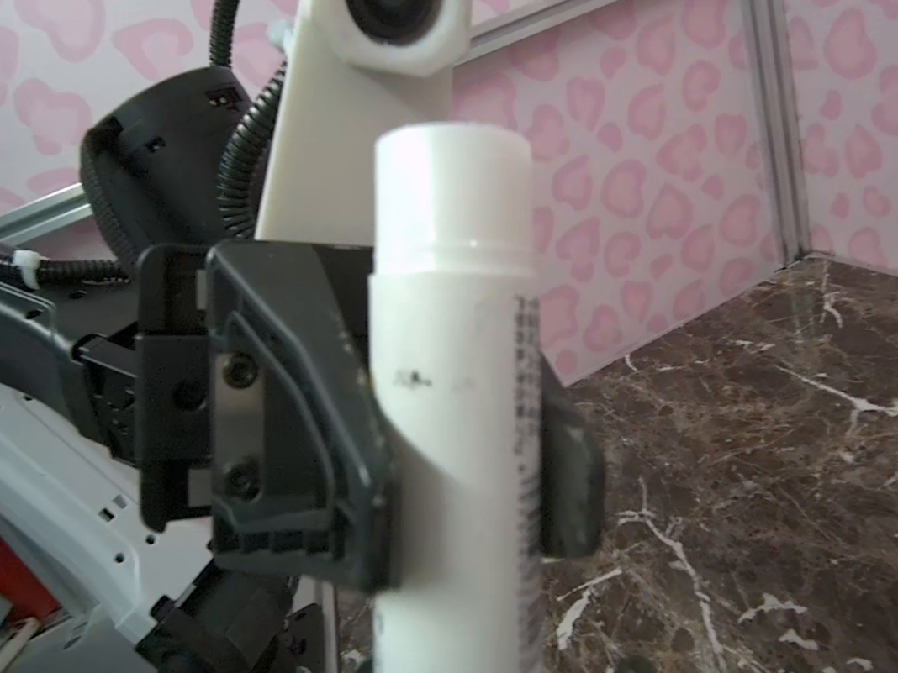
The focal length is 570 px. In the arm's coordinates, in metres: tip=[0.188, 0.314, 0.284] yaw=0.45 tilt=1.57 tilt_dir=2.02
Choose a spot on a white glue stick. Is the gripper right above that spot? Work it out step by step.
White glue stick: at (451, 282)
Spot straight below the gripper: (493, 647)
Offset right in the picture ≈ 0.016 m (as if seen from straight overhead; perspective puts the point's pixel left of the landing spot)
Offset up in the picture ≈ 0.007 m
Picture right, in the arm's axes = (cos(yaw), sin(yaw)) = (cos(0.45), sin(0.45)) = (0.900, 0.435)
Picture up, in the arm's axes = (-sin(yaw), cos(yaw)) = (-0.435, 0.900)
Move = offset right · picture right + offset up · picture up = 0.016 · (0.900, 0.435) + 0.007 · (-0.435, 0.900) = (0.011, 0.013) m
Target = tip + move = (0.188, 0.314) + (0.011, 0.013) = (0.199, 0.327) m
Distance to move = √(0.011² + 0.013²) = 0.017 m
Lined up (within 0.02 m)? 0.017 < 0.02, so yes
